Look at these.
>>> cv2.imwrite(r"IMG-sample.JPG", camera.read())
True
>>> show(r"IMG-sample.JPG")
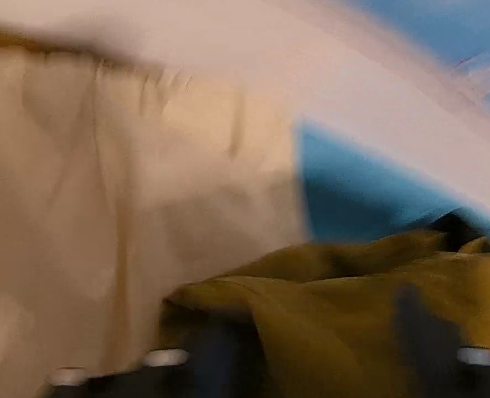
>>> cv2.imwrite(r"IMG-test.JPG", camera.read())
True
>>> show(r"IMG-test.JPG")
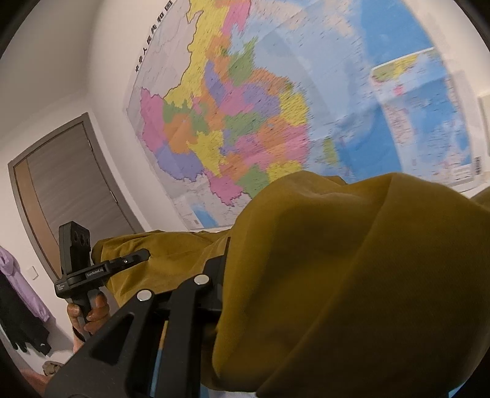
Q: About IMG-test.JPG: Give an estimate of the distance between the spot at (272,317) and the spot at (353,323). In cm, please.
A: 3.1 cm
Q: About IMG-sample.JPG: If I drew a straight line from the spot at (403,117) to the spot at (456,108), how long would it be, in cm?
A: 4.3 cm
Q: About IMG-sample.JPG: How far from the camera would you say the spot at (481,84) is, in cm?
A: 18.8 cm
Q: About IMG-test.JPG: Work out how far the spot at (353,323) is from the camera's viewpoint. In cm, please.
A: 4.7 cm
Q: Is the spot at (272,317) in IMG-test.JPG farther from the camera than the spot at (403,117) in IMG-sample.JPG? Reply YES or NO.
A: NO
